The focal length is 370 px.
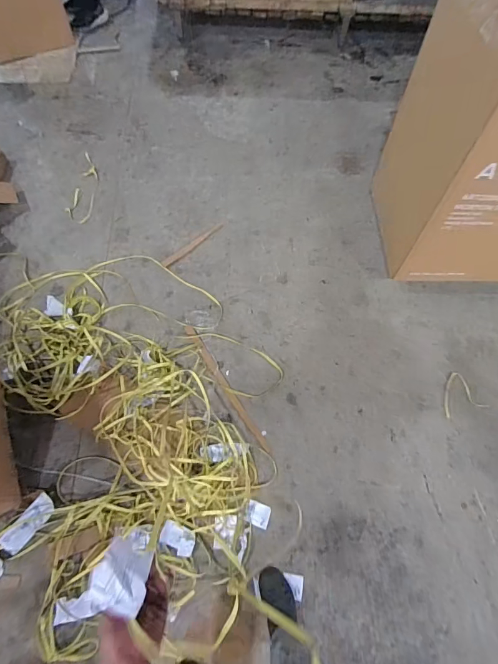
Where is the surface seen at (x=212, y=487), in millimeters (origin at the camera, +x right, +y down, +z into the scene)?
(-132, 567, 1345)

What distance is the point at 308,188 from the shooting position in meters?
2.09

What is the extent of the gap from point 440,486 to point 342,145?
1.98 metres

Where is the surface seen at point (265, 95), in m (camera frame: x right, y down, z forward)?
(0.113, -1.583, 2.439)

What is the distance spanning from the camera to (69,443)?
148.4 cm

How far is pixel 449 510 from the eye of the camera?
1.38 m

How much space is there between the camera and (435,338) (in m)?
1.69

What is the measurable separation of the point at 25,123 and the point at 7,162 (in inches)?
13.45

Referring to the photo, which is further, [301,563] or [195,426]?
[195,426]

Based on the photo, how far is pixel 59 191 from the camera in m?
1.97

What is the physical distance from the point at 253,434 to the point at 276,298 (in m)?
0.65

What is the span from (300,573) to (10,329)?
154.3 cm

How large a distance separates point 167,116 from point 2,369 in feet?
5.82

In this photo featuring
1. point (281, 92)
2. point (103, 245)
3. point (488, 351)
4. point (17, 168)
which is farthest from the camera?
point (281, 92)

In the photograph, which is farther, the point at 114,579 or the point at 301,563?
the point at 301,563

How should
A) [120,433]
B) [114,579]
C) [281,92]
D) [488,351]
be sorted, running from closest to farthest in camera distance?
1. [114,579]
2. [120,433]
3. [488,351]
4. [281,92]

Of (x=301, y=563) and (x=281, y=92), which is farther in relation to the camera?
(x=281, y=92)

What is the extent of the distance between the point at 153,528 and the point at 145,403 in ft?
1.47

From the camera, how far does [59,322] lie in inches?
63.54

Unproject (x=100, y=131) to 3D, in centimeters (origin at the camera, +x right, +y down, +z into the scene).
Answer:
(-89.2, -120.4, 220.6)

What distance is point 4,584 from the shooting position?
1284 millimetres

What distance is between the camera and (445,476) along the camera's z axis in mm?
1429

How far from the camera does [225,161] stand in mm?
2170
